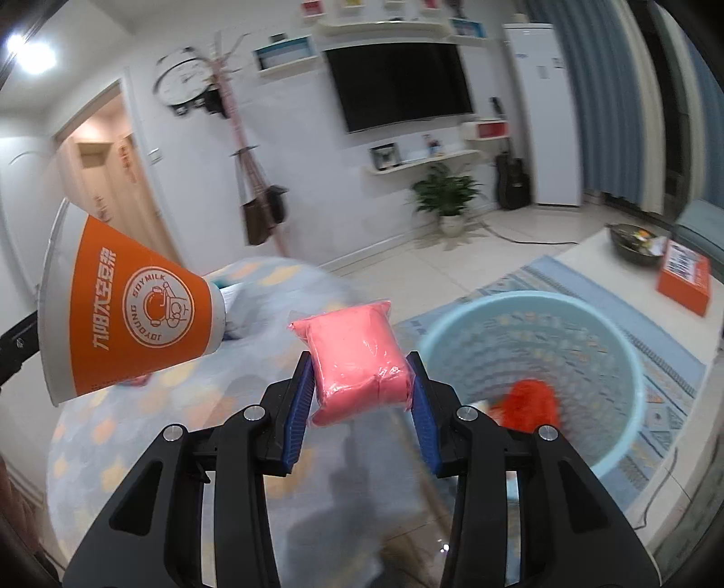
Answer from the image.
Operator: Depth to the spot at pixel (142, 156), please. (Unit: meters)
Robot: Roughly 1.207 meters from the viewpoint.
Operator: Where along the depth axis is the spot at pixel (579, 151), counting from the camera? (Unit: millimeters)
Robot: Approximately 1549 millimeters.
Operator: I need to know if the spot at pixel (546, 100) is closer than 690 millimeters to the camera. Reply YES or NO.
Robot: NO.
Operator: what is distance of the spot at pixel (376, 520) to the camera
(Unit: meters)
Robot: The depth is 0.111 meters.
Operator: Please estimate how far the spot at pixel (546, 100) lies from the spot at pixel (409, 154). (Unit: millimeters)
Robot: I get 1312 millimeters.
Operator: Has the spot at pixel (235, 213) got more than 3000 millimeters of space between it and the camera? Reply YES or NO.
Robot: NO.
